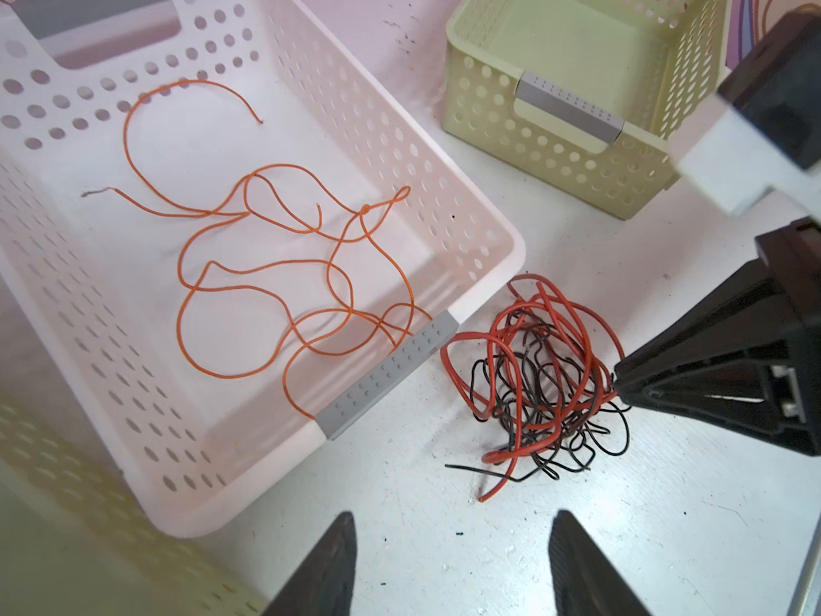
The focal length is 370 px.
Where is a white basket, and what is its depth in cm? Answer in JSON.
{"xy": [485, 240], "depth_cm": 23.4}
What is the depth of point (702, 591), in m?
0.24
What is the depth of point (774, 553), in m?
0.26
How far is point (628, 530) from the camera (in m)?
0.25
